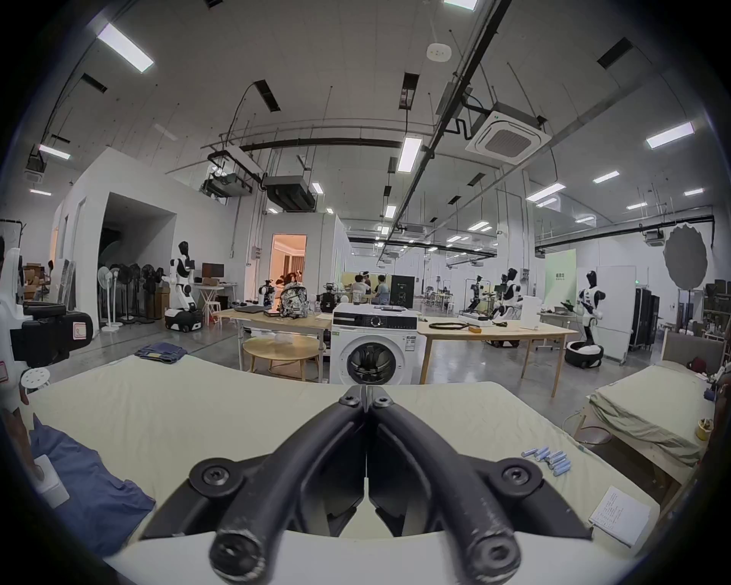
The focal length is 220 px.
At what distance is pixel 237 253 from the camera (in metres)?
5.481

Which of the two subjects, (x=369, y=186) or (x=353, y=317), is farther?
(x=369, y=186)

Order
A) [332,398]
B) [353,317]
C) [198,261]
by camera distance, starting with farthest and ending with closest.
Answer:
[198,261] → [353,317] → [332,398]

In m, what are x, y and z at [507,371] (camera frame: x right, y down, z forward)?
(1.940, 1.080, 2.432)

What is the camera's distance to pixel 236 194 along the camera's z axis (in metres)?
5.109

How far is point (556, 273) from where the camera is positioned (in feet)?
11.899

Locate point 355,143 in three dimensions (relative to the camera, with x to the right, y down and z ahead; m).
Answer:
(-0.186, -2.820, 3.461)

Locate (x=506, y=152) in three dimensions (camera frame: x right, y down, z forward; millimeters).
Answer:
(2184, -2177, 2423)

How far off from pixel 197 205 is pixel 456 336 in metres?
6.033

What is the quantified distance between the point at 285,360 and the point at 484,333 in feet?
4.979

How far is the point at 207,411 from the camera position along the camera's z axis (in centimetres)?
54.8

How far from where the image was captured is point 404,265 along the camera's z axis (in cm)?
826.3

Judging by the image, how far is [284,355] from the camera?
5.256 ft

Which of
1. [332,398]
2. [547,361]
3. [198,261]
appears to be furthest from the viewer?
[198,261]

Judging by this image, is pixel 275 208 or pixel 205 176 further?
pixel 275 208

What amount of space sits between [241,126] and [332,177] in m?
4.178

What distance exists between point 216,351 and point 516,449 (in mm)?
3130

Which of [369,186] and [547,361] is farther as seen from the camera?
[369,186]

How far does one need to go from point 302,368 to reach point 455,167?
761.5 cm

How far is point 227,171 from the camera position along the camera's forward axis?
4.497m

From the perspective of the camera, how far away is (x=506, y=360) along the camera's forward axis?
113.50 inches

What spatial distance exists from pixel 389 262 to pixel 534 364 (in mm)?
6460

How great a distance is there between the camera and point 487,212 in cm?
685.0
